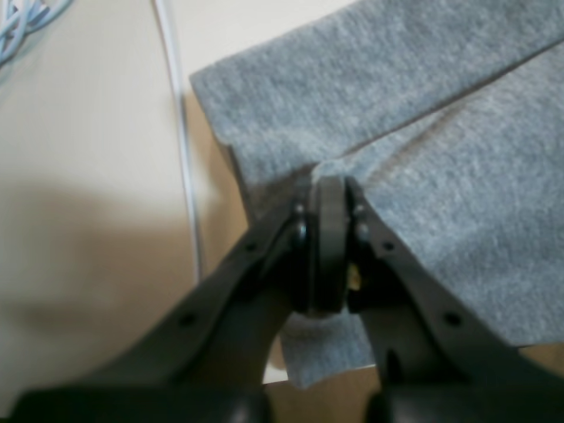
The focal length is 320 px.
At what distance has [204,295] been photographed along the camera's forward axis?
0.072 meters

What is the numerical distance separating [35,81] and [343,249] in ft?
0.720

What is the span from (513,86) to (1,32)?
0.278 meters

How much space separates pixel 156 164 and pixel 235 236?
0.061 meters

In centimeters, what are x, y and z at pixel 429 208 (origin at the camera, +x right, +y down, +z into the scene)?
(7.1, -0.2, 14.5)

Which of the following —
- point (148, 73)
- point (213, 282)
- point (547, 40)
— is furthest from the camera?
point (148, 73)

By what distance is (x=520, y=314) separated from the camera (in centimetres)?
15.2

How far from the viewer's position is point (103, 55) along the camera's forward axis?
19.2 cm

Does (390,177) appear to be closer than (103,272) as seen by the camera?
Yes

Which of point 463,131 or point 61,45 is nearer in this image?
point 463,131

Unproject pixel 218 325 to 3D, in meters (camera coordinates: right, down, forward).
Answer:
(-0.012, 0.022, 0.064)

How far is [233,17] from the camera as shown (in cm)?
16.8

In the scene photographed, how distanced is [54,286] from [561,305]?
0.308 metres

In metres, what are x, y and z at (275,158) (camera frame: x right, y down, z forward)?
(-0.003, -0.025, 0.154)

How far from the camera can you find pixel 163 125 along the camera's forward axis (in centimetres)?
18.8

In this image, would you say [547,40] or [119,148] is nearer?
[547,40]

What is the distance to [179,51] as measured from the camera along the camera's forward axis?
0.587 ft

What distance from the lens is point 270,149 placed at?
15.5 cm

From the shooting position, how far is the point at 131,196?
20.3 cm

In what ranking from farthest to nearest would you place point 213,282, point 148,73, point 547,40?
point 148,73 > point 547,40 > point 213,282

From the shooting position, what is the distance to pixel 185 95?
0.182 metres

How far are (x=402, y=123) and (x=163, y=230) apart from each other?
0.486 feet

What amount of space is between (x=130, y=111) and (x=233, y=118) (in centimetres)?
7.2
